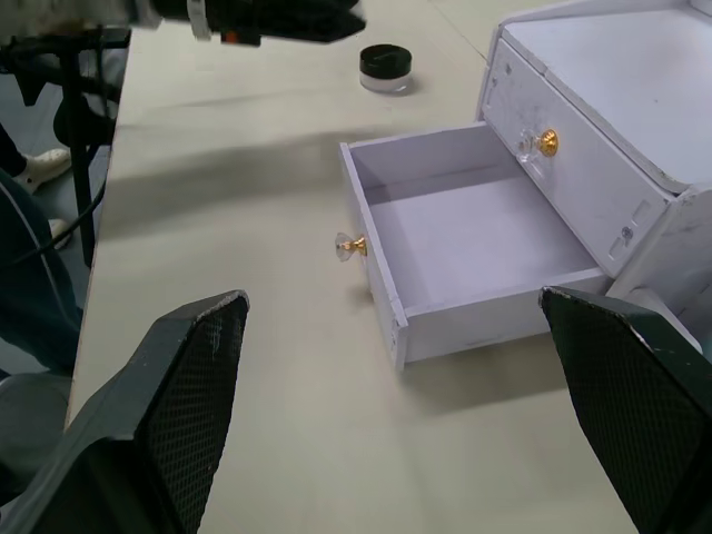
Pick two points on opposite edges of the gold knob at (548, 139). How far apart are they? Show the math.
True size ≈ 1.5 cm
Endpoints: (548, 129), (548, 157)
Size in pixels = 157 - 129 = 28 px
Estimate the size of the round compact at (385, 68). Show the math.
True size ≈ 5.0 cm
Endpoints: (361, 68), (409, 68)
Size in pixels = 409 - 361 = 48 px
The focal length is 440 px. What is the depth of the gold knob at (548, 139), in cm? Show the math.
Distance from the camera = focal length × true size / size in pixels = 440 × 1.5 / 28 = 23.6 cm
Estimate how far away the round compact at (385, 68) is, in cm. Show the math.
Distance from the camera = focal length × true size / size in pixels = 440 × 5.0 / 48 = 45.8 cm
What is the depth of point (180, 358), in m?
0.067
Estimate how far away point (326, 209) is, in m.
0.339
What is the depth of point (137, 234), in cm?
32.6
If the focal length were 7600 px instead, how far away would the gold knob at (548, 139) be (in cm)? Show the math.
Distance from the camera = focal length × true size / size in pixels = 7600 × 1.5 / 28 = 407.1 cm
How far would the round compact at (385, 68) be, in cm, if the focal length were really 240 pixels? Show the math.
Distance from the camera = focal length × true size / size in pixels = 240 × 5.0 / 48 = 25.0 cm
